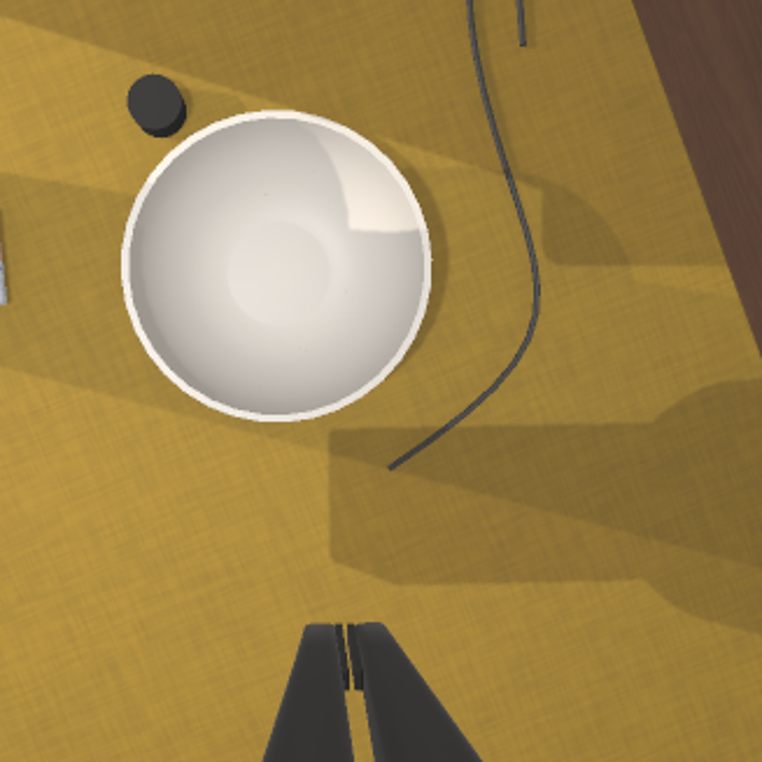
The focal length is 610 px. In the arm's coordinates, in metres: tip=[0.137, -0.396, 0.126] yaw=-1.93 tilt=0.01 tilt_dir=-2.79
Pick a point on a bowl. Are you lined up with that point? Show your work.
Bowl: pixel (276, 266)
Spot straight below the gripper: (314, 457)
Error right in the image ≈ -0.016 m
Error up in the image ≈ 0.092 m
Image right, in the arm's axes = (cos(yaw), sin(yaw)) = (cos(-1.93), sin(-1.93)) = (-0.352, -0.936)
Image up, in the arm's axes = (-sin(yaw), cos(yaw)) = (0.936, -0.352)
Move = error right × image right + error up × image up = -0.016 × (-0.352, -0.936) + 0.092 × (0.936, -0.352) = (0.092, -0.017) m
New position = tip + move = (0.137, -0.396) + (0.092, -0.017) = (0.229, -0.413) m
Length of the move = √(0.092² + (-0.017)²) = 0.094 m
Lined up (within 0.02 m)? 0.094 ≥ 0.02, so no
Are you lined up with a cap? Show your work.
Cap: pixel (157, 106)
Spot straight below the gripper: (314, 457)
Error right in the image ≈ -0.068 m
Error up in the image ≈ 0.164 m
Image right, in the arm's axes = (cos(yaw), sin(yaw)) = (cos(-1.93), sin(-1.93)) = (-0.352, -0.936)
Image up, in the arm's axes = (-sin(yaw), cos(yaw)) = (0.936, -0.352)
Move = error right × image right + error up × image up = -0.068 × (-0.352, -0.936) + 0.164 × (0.936, -0.352) = (0.177, 0.006) m
New position = tip + move = (0.137, -0.396) + (0.177, 0.006) = (0.314, -0.390) m
Length of the move = √(0.177² + 0.006²) = 0.177 m
Lined up (within 0.02 m)? 0.177 ≥ 0.02, so no
